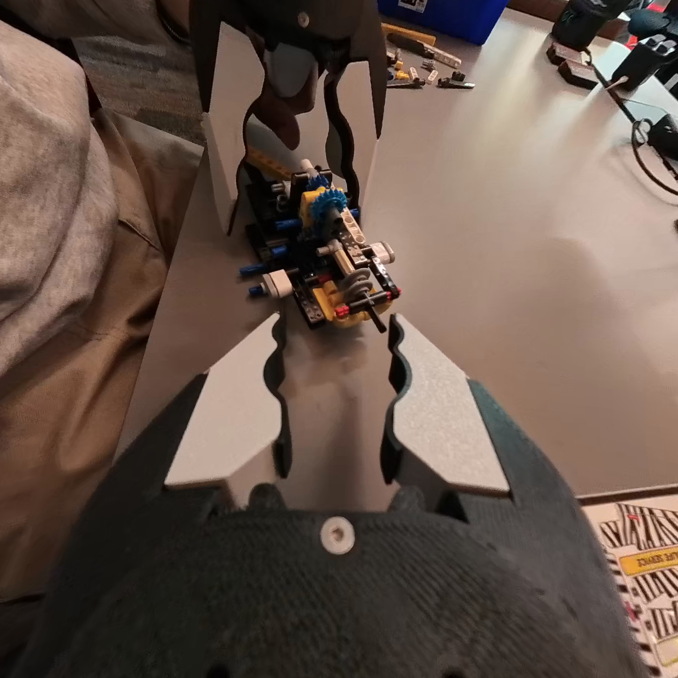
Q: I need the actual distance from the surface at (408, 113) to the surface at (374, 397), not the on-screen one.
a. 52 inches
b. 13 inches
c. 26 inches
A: b.
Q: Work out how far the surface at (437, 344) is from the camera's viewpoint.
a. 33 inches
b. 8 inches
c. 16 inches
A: b.
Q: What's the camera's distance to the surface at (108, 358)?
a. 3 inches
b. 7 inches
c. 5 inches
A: b.
